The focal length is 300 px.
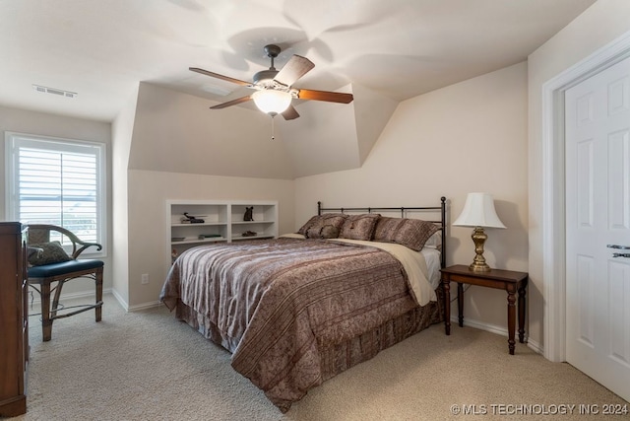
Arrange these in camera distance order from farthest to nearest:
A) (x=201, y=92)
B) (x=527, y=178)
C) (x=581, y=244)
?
(x=201, y=92), (x=527, y=178), (x=581, y=244)

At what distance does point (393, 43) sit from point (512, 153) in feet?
4.97

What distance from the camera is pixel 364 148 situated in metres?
3.95

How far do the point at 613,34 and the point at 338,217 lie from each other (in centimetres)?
286

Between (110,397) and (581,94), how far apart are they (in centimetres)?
386

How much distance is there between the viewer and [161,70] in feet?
9.42

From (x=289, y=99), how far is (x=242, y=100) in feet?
1.45

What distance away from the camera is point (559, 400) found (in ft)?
6.14

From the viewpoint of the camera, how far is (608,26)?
6.04 ft

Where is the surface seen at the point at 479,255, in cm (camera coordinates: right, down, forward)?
(153, 42, 277)

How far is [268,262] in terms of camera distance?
7.32 feet

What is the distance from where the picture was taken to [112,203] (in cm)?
447

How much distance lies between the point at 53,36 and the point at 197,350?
2.73m

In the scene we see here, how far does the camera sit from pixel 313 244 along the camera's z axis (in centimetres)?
340

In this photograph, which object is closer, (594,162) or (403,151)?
(594,162)

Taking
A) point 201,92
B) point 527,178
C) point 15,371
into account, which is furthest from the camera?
point 201,92

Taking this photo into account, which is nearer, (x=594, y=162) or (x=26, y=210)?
(x=594, y=162)

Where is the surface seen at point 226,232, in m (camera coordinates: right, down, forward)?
(-1.31, 0.32, 4.46)

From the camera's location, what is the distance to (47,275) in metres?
2.81

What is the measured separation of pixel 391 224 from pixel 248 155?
238 cm

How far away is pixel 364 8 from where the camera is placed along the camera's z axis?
1.98 m

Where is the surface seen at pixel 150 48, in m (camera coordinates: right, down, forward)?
(-1.36, -1.33, 2.47)

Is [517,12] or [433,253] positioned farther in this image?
[433,253]
